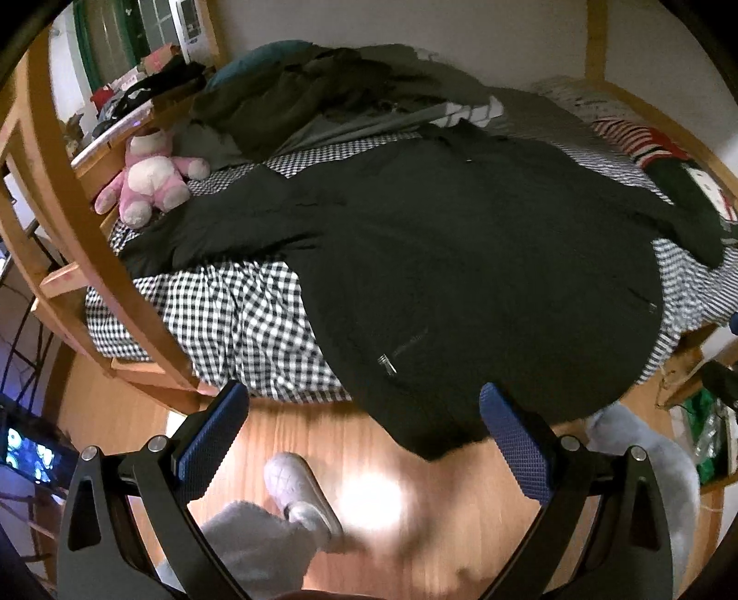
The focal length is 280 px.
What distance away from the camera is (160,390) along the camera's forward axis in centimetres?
61.0

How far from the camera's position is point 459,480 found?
58.2 cm

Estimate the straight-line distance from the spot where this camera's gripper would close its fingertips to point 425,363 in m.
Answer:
0.199

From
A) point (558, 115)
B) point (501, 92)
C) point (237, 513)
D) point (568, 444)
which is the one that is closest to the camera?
point (568, 444)

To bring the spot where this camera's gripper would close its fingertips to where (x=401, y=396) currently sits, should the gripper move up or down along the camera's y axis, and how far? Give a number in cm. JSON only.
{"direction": "down", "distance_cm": 7.1}

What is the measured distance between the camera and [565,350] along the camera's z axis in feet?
0.966

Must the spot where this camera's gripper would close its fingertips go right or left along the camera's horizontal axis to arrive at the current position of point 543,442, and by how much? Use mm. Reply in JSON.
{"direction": "right", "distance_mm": 56}

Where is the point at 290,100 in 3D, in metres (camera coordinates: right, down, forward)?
(-0.187, -0.513, 0.554)

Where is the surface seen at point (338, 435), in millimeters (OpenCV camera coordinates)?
(-70, 338, 691)

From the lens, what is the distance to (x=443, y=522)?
1.711 ft

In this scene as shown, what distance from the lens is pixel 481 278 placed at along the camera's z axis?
0.317m

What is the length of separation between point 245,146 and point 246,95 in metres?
0.174

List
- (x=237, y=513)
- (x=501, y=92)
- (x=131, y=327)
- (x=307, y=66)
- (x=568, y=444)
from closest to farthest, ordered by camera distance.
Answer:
(x=568, y=444) → (x=131, y=327) → (x=237, y=513) → (x=307, y=66) → (x=501, y=92)

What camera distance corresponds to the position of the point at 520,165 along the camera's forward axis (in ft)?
1.344

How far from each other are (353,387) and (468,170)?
1.285 feet

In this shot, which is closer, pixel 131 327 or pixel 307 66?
pixel 131 327

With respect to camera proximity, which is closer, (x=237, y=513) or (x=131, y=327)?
(x=131, y=327)

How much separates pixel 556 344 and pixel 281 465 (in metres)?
0.634

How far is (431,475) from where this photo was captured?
0.602 metres

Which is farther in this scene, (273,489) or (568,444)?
(273,489)

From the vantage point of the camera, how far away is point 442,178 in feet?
1.321

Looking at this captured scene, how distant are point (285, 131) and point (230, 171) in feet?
0.554

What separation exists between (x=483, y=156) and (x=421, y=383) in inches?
16.56

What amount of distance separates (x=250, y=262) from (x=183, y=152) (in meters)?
0.534

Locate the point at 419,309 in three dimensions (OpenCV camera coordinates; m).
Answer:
(0.060, 0.004, 0.318)

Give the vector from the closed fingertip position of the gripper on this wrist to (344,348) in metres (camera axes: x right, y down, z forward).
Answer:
(-0.024, 0.013, 0.188)

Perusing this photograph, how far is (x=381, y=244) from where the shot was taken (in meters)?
0.337
